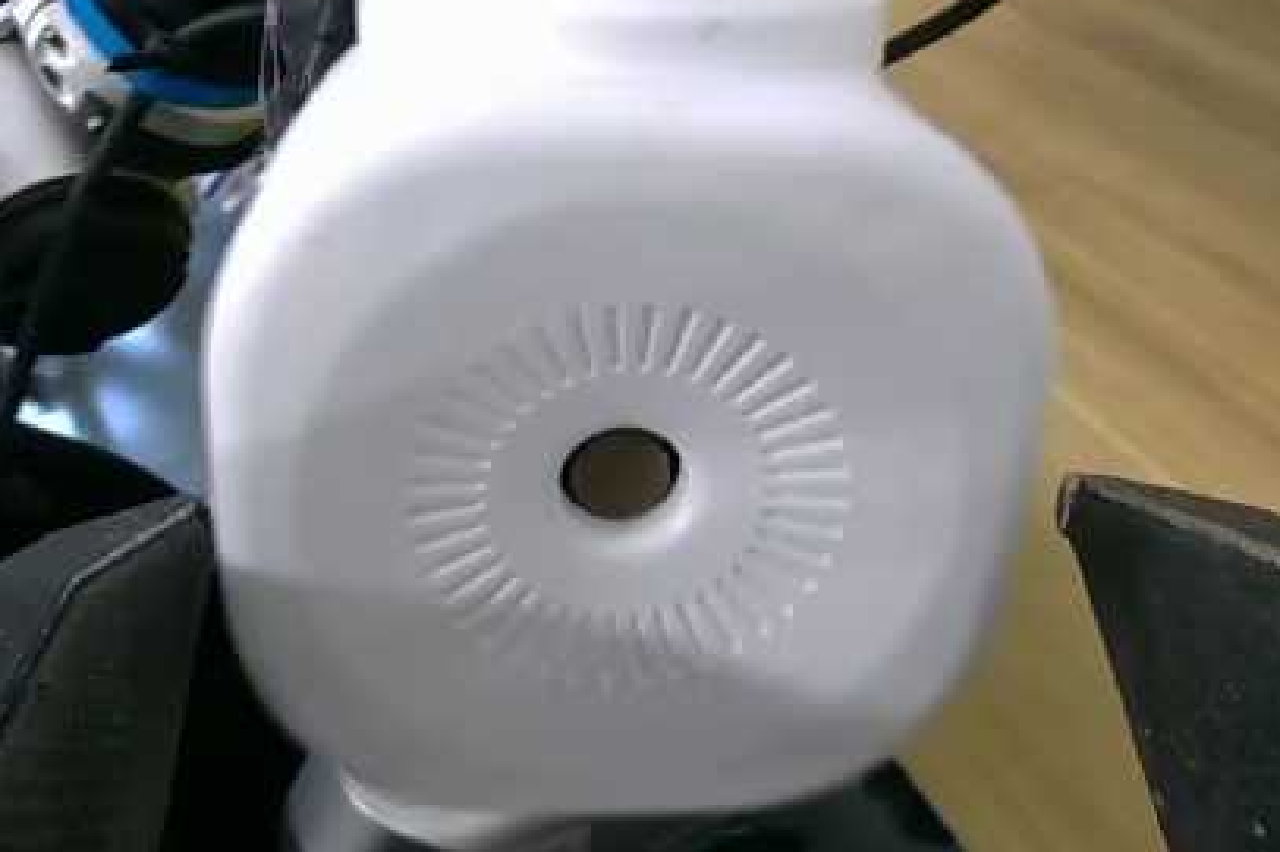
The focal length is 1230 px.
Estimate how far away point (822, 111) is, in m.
0.08
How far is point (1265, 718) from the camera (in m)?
0.07
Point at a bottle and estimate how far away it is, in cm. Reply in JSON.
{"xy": [627, 341], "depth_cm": 8.3}
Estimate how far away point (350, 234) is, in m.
0.08
